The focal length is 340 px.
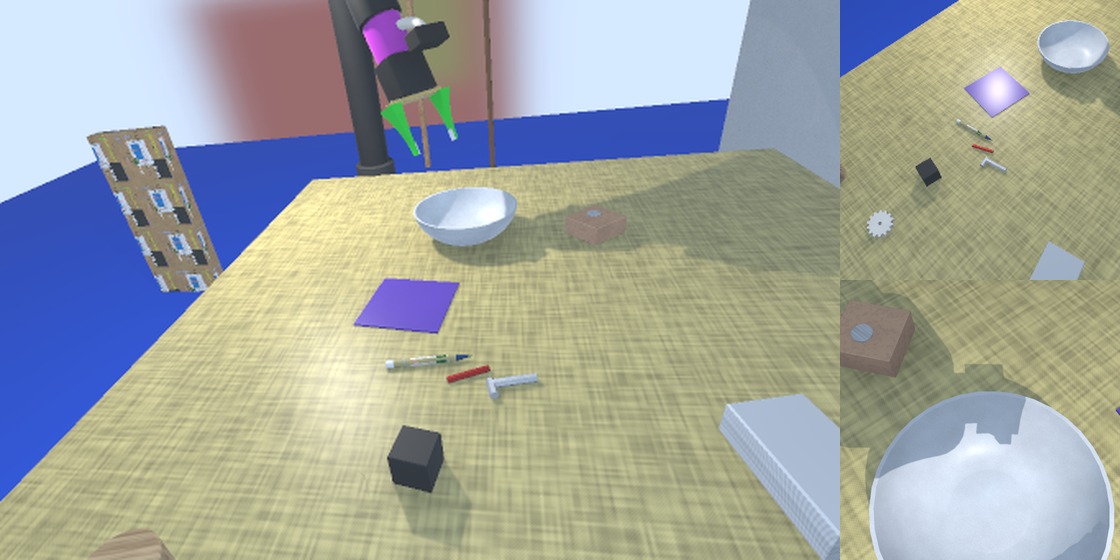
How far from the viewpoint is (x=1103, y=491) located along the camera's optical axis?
0.228 metres

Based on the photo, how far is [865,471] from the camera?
0.282m

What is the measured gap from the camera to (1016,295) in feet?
1.196

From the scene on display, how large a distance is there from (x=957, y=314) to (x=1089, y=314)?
14.0cm

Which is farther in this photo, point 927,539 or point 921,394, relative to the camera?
point 921,394

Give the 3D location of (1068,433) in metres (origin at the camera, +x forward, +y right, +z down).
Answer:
(0.249, 0.066, 0.010)

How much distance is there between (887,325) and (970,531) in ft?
0.651

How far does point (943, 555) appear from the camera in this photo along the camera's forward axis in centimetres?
24.6

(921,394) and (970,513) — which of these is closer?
(970,513)

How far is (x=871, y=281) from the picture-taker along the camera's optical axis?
1.226 ft

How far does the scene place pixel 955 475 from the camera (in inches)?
10.85

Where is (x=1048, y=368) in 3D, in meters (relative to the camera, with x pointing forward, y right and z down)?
(0.325, 0.066, -0.050)

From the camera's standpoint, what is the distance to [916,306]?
1.174 ft

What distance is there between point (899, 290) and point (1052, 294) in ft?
0.551

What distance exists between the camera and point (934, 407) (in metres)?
0.251

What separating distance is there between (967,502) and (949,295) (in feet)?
0.736

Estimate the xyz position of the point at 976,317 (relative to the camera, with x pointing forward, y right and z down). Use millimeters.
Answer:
(352, -4, -107)

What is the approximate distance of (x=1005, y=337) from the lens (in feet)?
1.118

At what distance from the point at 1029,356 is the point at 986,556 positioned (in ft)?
0.617

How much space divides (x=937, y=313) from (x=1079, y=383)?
0.163 meters
